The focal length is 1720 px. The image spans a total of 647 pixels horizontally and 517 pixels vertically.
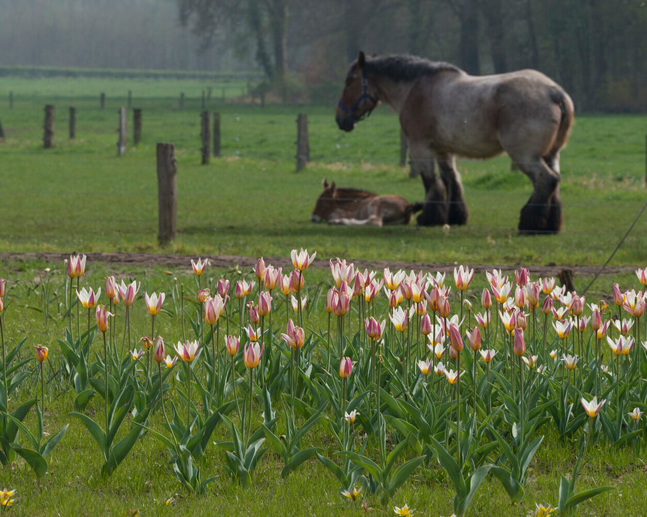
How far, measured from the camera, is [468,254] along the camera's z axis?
23078 mm

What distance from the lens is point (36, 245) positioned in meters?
22.8

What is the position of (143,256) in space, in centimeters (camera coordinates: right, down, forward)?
(-216, -3, 2064)

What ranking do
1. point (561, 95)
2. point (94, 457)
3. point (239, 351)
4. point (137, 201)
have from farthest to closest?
point (137, 201) → point (561, 95) → point (239, 351) → point (94, 457)

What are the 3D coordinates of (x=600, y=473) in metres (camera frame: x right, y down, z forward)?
(1.29, 1.00, 8.01)

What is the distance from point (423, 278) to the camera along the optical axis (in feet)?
28.4

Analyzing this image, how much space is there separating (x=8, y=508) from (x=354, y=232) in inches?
820

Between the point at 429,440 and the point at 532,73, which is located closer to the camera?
the point at 429,440

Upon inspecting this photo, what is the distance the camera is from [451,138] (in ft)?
91.8

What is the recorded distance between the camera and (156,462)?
817cm

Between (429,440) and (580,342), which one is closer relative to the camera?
(429,440)

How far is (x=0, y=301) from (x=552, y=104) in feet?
64.4

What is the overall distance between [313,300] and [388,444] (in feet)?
13.4

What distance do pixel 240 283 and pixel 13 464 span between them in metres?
1.57

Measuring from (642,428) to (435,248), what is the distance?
50.6ft

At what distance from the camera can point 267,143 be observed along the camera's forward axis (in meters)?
71.7

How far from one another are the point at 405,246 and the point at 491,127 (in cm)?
375

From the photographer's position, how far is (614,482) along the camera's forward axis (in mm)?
7859

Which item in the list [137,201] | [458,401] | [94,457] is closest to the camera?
[458,401]

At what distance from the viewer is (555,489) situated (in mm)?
7648

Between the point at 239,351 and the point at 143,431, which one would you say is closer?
the point at 143,431

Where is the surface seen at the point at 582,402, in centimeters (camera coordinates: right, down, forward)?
(99, 55, 654)

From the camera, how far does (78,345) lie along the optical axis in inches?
393
